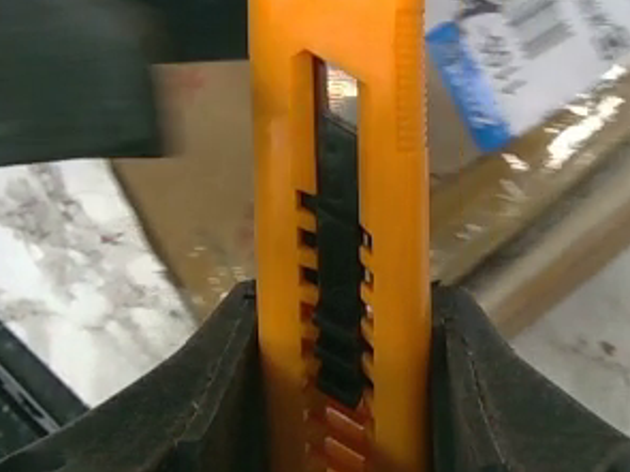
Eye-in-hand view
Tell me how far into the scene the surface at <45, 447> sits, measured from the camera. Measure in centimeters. Approximately 8.3 cm.
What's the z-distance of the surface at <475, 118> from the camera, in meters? I'd say 0.205 m.
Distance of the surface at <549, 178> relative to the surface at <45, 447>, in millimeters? 142 mm or so.
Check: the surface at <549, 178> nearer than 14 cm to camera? No
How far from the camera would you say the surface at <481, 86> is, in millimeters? 205 mm or so.
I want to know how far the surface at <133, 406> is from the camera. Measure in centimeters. 9.5 cm from the camera.
